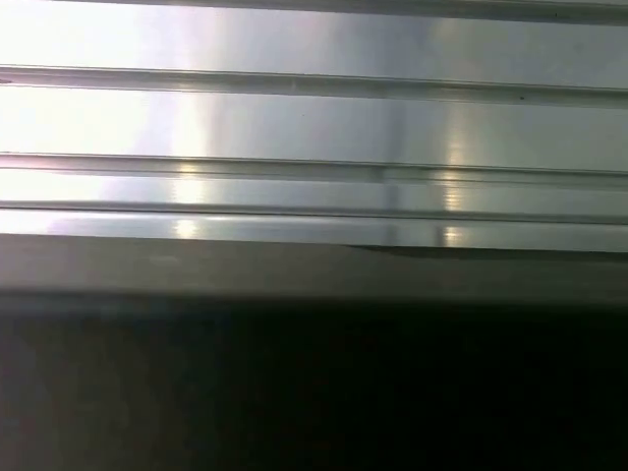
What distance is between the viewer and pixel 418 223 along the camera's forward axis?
20.0 centimetres

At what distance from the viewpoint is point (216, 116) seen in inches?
7.51

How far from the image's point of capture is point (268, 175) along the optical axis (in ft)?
0.638

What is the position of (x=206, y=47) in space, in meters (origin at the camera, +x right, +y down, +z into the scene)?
(-0.051, -0.088, 0.189)

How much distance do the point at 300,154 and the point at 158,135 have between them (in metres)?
0.068

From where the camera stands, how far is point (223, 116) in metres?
0.191

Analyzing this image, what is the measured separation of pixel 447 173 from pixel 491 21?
7.5 centimetres

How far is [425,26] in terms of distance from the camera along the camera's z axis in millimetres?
193

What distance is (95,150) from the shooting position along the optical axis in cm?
18.8

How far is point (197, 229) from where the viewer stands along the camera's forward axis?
0.638 feet

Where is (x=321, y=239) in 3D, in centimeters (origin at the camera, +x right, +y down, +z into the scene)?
(0.3, 0.2, 19.7)

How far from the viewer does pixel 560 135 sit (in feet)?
0.652

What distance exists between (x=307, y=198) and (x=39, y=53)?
0.461ft

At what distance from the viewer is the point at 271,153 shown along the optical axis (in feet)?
0.633

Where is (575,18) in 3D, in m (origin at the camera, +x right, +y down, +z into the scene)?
(0.127, -0.105, 0.196)

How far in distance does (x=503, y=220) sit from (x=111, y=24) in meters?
0.210

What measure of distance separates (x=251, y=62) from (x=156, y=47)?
0.147 ft

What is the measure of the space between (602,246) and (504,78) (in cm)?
9.9
